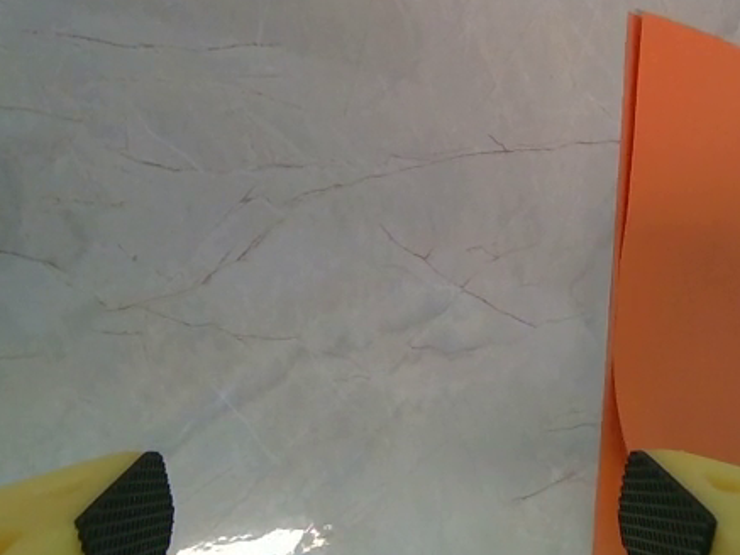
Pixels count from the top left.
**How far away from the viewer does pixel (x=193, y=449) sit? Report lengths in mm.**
Depth: 139 millimetres.

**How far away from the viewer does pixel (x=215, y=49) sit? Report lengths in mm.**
Depth: 134 millimetres.

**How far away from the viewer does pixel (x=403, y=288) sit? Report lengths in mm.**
Depth: 164 millimetres.

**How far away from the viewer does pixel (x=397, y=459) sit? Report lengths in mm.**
Depth: 168 millimetres.

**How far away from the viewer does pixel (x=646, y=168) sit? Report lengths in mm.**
Depth: 213 millimetres.

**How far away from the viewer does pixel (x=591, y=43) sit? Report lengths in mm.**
Depth: 195 millimetres.

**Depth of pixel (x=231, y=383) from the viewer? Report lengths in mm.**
Depth: 142 millimetres.

